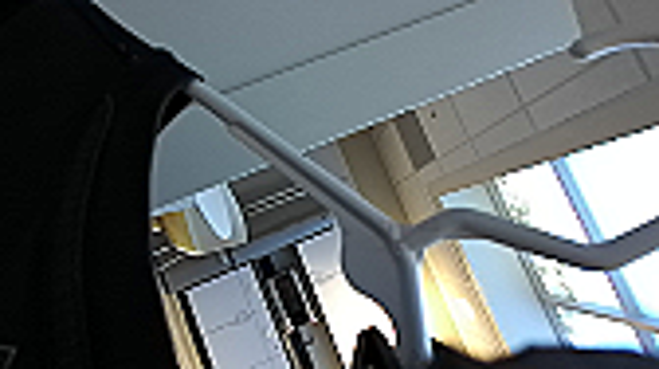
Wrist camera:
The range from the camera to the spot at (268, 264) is 3.6m.
